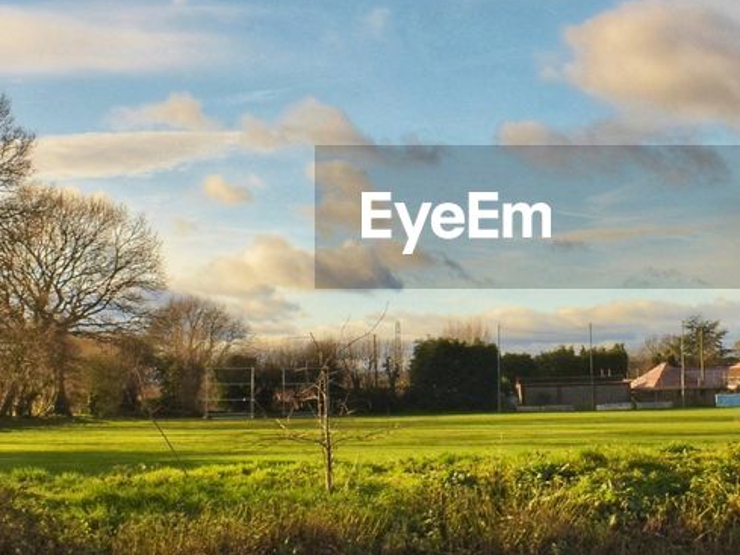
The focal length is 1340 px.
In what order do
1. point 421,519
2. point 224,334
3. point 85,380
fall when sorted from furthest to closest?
1. point 224,334
2. point 85,380
3. point 421,519

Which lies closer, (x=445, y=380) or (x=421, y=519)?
(x=421, y=519)

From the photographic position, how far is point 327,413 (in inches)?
737

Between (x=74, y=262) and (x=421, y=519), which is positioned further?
(x=74, y=262)

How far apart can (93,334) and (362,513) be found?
40087 mm

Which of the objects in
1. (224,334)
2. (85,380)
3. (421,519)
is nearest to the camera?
(421,519)

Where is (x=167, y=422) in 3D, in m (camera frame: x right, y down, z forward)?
(-7.11, 5.21, 50.80)

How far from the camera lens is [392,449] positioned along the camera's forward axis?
28391 millimetres

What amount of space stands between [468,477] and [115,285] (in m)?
39.4

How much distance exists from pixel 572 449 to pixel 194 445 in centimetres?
1129

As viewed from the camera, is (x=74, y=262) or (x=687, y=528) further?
(x=74, y=262)

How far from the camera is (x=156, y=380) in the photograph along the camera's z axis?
193 feet

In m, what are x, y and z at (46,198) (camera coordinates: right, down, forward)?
(-12.07, -3.04, 54.00)

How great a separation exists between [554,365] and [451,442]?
119 feet

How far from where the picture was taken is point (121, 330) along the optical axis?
56119 millimetres

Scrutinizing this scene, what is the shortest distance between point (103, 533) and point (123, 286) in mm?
41574

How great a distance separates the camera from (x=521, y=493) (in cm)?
1841

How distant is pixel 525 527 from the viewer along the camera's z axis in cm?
1734

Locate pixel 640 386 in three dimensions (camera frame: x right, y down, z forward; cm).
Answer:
(1487, 606, 7300)

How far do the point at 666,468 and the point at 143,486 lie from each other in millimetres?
7847

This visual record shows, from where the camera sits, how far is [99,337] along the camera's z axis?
5566cm

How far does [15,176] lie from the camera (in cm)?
5003

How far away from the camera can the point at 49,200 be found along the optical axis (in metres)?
54.5
